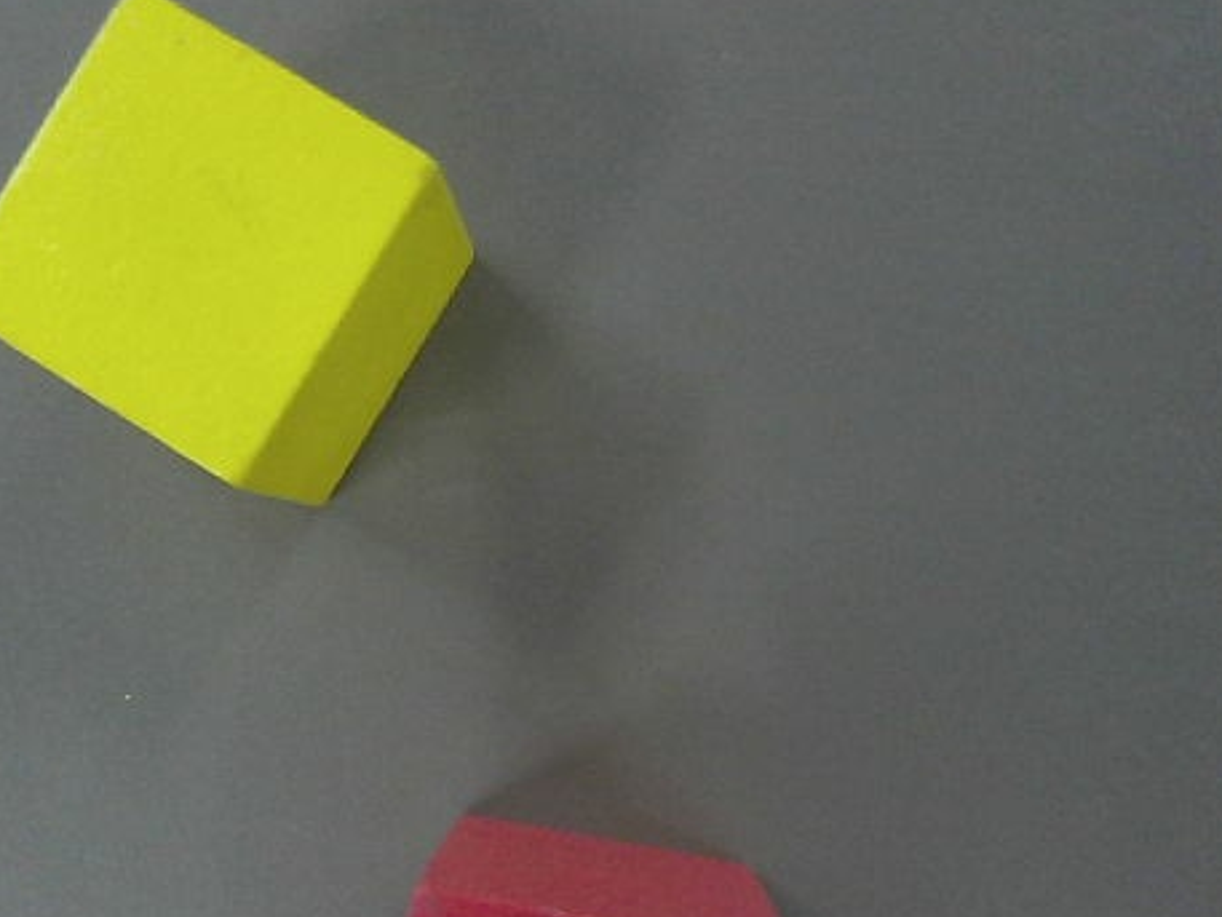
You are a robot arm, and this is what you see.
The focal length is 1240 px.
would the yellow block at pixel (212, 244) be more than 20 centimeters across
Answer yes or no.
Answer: no
